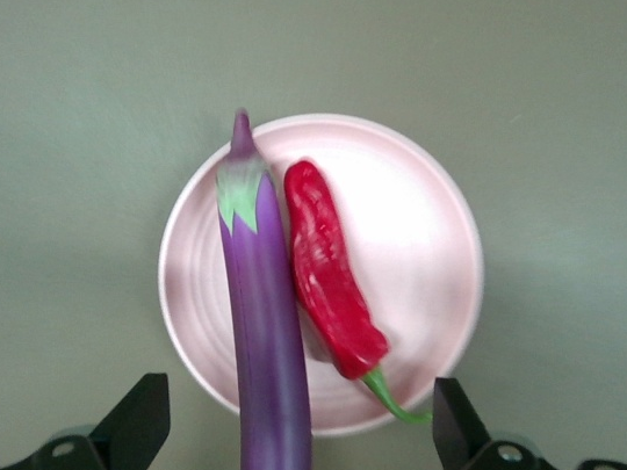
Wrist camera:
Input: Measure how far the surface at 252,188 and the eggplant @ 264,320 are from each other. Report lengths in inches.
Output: 2.9 in
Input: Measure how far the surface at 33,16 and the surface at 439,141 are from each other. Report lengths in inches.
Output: 10.9 in
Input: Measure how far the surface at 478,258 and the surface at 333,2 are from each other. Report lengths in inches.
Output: 7.6 in
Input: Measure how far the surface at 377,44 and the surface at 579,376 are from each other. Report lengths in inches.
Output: 10.7 in
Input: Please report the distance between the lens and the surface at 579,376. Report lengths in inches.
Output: 12.3 in
